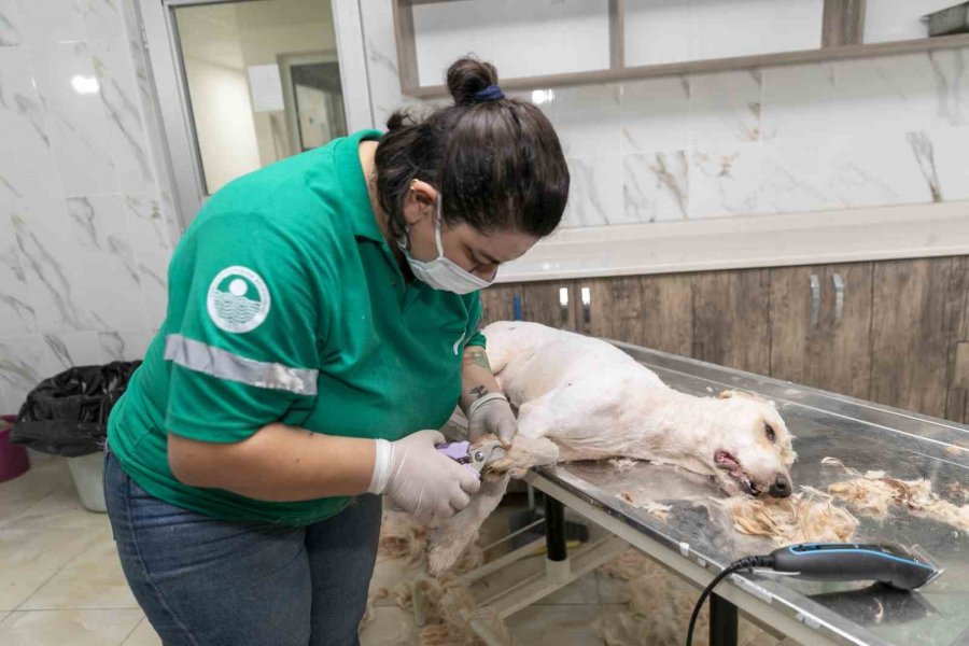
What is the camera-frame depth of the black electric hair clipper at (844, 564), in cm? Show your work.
Opposite edges: (769, 553), (938, 574)
Physical span across the view: about 23.9 cm
Span in pixels = sqrt((938 - 769)^2 + (574 - 553)^2) = 170 px
Focal length: about 620 px
Distance from the camera = focal length * physical span / span in pixels = 620 * 23.9 / 170 = 87.2 cm
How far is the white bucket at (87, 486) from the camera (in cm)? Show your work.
Opposite edges: (90, 453), (94, 512)
Physical span across the view: about 25.0 cm
Span in pixels = sqrt((94 - 90)^2 + (512 - 453)^2) = 59 px
Distance from the camera = focal length * physical span / span in pixels = 620 * 25.0 / 59 = 262.7 cm
